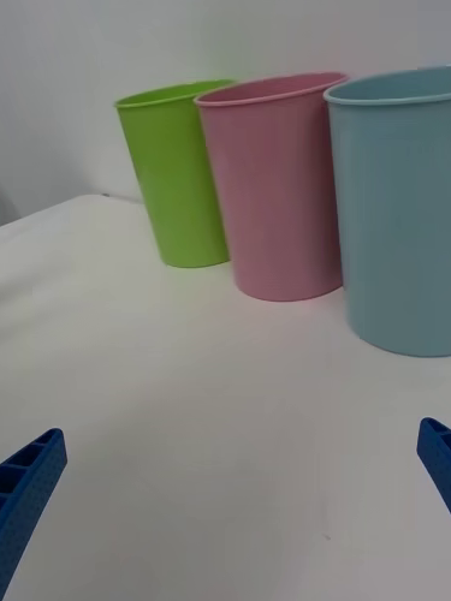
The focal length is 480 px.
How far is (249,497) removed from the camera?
12.92 inches

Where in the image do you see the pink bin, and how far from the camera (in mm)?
[278,194], 476 mm

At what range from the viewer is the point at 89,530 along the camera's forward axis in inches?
12.90

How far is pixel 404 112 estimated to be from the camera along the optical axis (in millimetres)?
318

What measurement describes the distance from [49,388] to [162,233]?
10.67 inches

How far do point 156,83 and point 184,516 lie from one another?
68.0cm

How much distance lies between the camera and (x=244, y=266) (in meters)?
0.555

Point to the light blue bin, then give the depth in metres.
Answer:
(431, 216), 0.353 metres

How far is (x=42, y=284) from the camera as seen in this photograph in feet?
2.334

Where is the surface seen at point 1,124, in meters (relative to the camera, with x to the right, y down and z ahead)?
(-0.611, -0.482, 1.303)

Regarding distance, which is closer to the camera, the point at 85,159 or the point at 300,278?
the point at 300,278

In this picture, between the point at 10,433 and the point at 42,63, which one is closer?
the point at 10,433

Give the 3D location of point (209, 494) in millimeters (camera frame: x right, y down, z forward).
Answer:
(-11, 138, 335)

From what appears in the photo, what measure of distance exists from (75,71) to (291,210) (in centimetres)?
67.4

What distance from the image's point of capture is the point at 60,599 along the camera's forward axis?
0.289 m

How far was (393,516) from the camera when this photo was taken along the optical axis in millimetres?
295

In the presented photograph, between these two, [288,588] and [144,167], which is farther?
[144,167]

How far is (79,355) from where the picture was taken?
1.720 feet

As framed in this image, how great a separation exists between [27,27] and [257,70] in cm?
62.9
